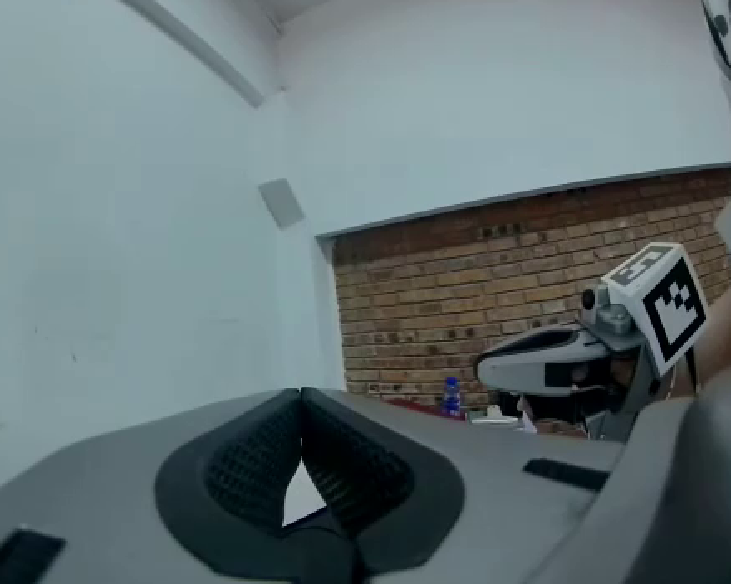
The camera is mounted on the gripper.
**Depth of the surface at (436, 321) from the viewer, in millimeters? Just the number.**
1276

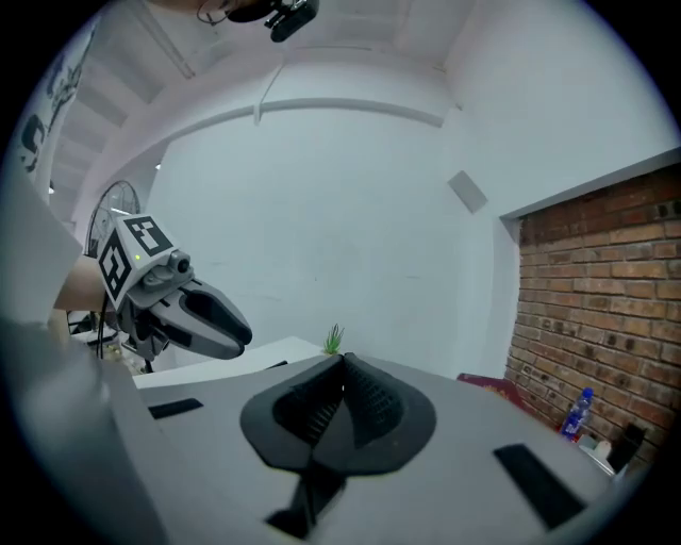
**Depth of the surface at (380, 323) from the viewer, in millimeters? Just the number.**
825

